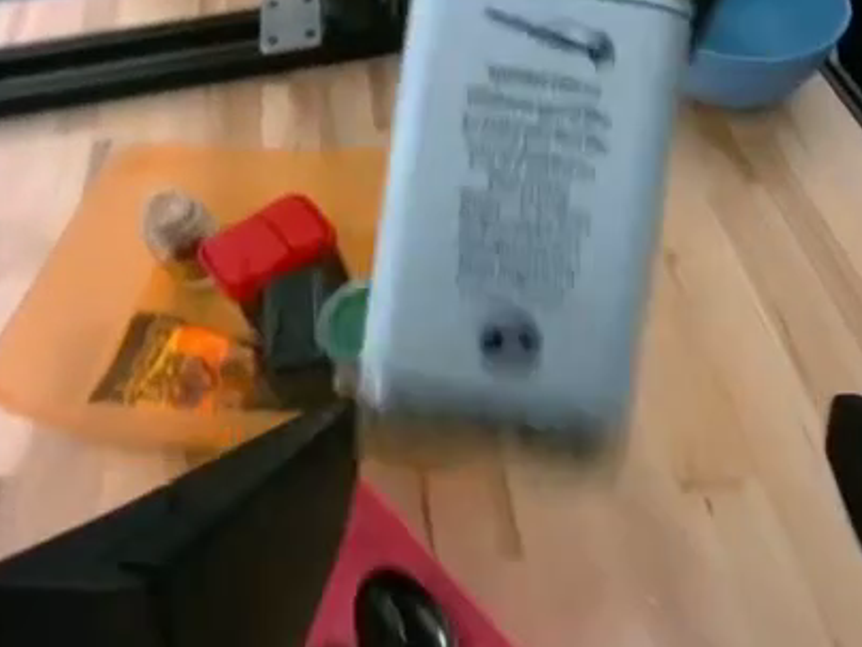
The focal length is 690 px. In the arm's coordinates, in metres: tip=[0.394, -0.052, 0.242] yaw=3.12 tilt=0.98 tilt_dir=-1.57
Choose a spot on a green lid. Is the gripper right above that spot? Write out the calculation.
Green lid: at (344, 306)
Going straight down, the gripper lands at: (596, 423)
Offset right in the image ~ -0.100 m
Offset up in the image ~ 0.134 m
Image right, in the arm's axes = (cos(yaw), sin(yaw)) = (cos(3.12), sin(3.12)) = (-1.000, 0.022)
Image up, in the arm's axes = (-sin(yaw), cos(yaw)) = (-0.022, -1.000)
Move = offset right * image right + offset up * image up = -0.100 * (-1.000, 0.022) + 0.134 * (-0.022, -1.000) = (0.097, -0.136) m
Goal = tip + move = (0.394, -0.052) + (0.097, -0.136) = (0.491, -0.188) m
Length of the move = sqrt(0.097**2 + (-0.136)**2) = 0.167 m
Lined up (within 0.02 m)? 0.167 >= 0.02, so no
